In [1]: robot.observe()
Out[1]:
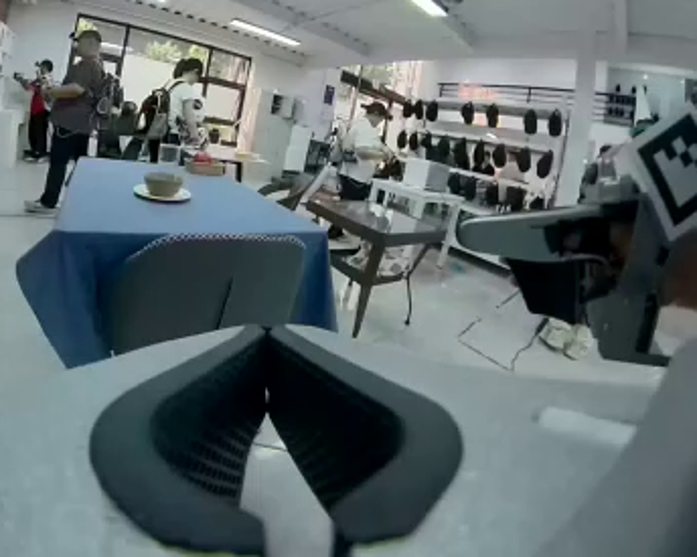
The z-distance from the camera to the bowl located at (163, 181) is 62.7 centimeters.
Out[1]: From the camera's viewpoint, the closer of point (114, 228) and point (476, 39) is point (114, 228).
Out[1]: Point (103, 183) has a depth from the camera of 62.8 centimeters.
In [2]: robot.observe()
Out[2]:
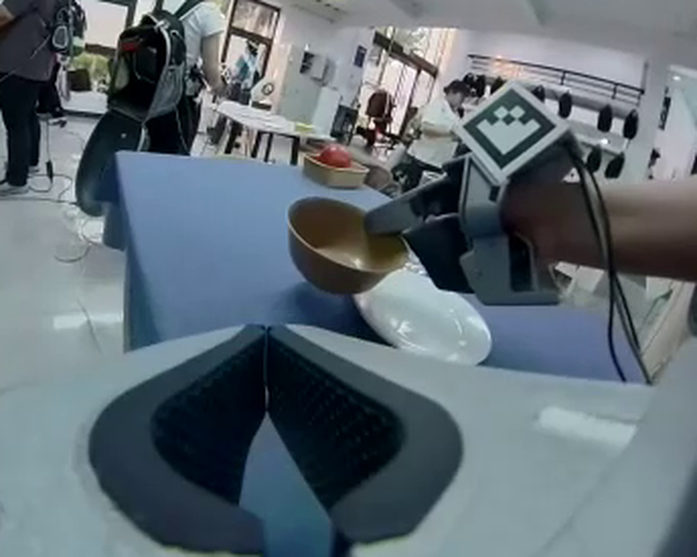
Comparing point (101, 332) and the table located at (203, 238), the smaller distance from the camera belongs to the table located at (203, 238).
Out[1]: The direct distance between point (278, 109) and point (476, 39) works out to 361.1 centimeters.
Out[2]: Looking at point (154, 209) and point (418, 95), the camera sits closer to point (154, 209).
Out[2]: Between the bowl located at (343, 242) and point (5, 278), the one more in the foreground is the bowl located at (343, 242).
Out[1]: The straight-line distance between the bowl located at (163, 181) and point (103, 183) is 20.5 centimeters.
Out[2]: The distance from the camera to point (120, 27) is 254.1 centimeters.
